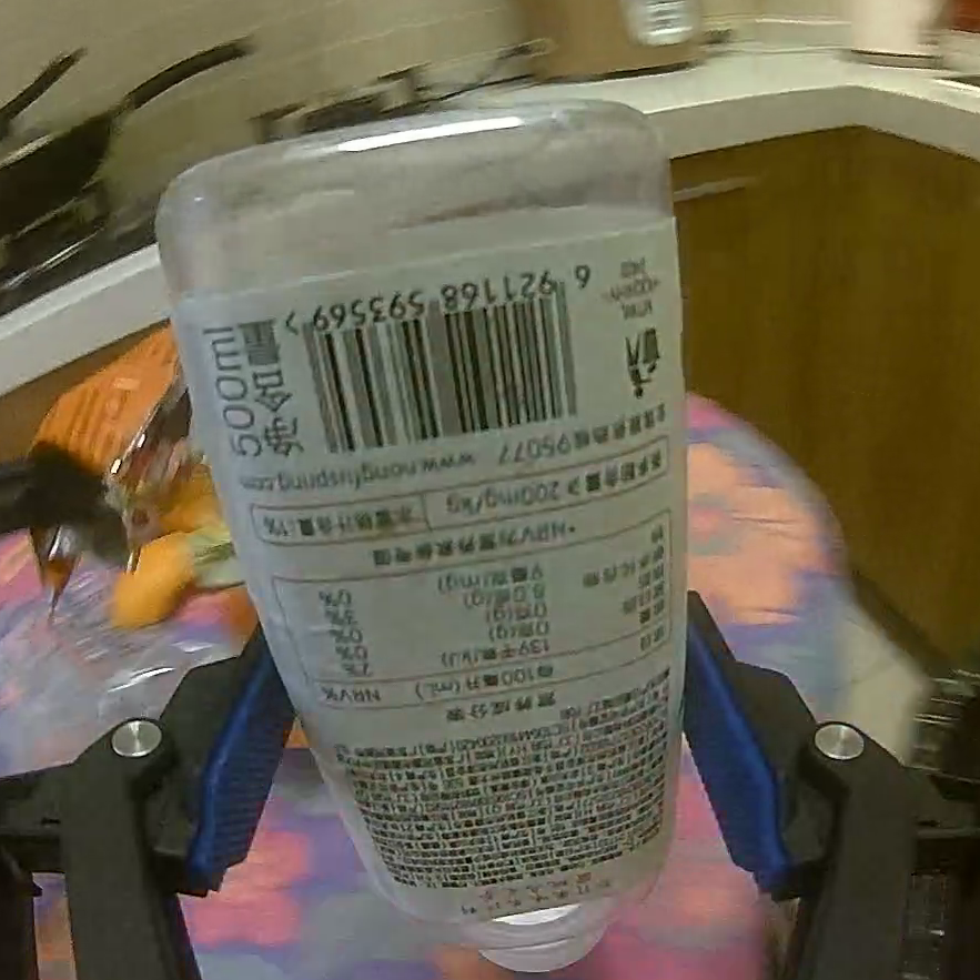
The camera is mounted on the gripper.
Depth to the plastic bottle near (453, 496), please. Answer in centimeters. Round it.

8

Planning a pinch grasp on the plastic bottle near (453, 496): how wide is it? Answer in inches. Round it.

2

